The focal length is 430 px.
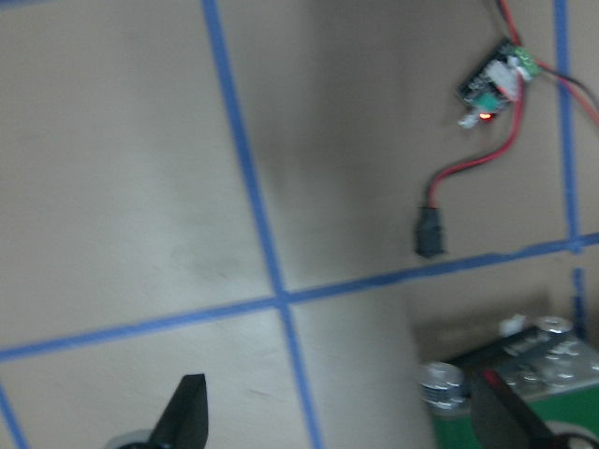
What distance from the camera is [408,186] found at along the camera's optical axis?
1.073 feet

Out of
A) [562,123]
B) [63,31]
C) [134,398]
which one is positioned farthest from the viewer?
[134,398]

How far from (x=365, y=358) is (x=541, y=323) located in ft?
0.451

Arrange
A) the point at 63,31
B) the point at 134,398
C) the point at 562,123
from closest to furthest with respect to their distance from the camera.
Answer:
the point at 63,31
the point at 562,123
the point at 134,398

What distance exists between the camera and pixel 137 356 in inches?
13.71

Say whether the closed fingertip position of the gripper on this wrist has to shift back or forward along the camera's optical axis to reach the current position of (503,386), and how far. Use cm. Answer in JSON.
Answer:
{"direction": "back", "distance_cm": 3.1}

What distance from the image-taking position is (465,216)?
1.100 feet

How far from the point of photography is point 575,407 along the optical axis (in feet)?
0.961

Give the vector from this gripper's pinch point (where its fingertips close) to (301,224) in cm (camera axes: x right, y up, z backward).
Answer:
(-1.3, 5.8, -16.9)

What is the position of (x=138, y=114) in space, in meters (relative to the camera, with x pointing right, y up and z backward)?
(-0.114, 0.078, -0.304)

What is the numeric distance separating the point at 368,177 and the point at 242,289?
0.425 ft

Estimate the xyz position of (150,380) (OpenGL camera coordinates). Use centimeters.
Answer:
(-12.4, -12.6, -35.4)

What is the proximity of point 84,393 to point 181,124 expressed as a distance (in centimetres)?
23.2

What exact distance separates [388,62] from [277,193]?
0.122 metres

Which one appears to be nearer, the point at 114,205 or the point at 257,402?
the point at 114,205

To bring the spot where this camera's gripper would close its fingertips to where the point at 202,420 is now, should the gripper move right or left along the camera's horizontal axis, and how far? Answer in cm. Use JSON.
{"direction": "left", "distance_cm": 4.5}

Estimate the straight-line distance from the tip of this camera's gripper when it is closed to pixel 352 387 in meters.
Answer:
0.221

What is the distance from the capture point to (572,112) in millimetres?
321

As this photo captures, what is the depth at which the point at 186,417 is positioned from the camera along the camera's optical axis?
0.121m

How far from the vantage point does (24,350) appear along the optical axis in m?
0.341

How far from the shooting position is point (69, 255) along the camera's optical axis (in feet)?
1.067

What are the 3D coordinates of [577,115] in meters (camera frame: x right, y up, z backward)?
(0.205, 0.083, -0.322)

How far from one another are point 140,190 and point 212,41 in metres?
0.117

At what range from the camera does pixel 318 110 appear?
310 mm

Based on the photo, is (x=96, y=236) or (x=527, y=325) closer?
(x=96, y=236)

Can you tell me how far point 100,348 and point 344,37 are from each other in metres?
0.299

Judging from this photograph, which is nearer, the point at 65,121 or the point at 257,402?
the point at 65,121
